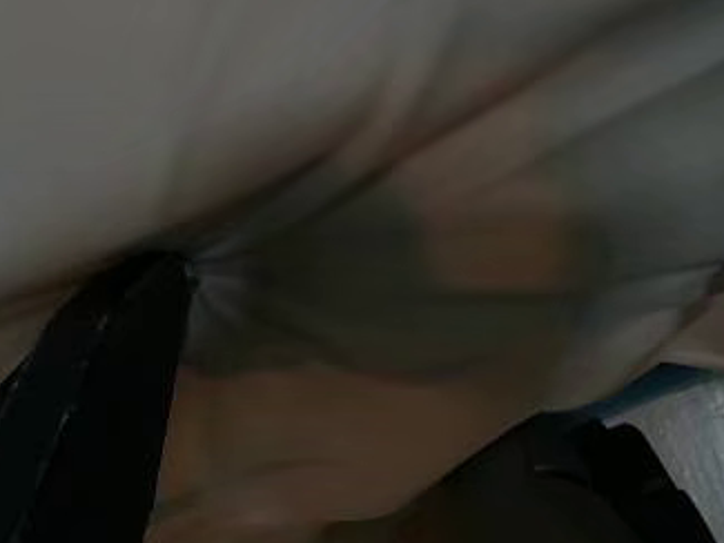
In the real scene, the point at (297, 370) and the point at (159, 183) are separated by 4.8 cm, point to point.
The point at (255, 348) lies at roughly 12.2 cm from the camera.
The distance between the lens and the point at (364, 305) is 11.2 cm.
The vector from the point at (368, 466) to the point at (364, 305) has a length of 4.7 cm.
The camera depth at the point at (368, 466) is 15.1 cm.
As the crow flies, the point at (448, 428) to the point at (390, 181) is 6.2 cm.
From where the picture was taken, the point at (390, 181) is about 9.5 cm away.
Measured from the camera, the point at (297, 370) is 12.7 cm away.
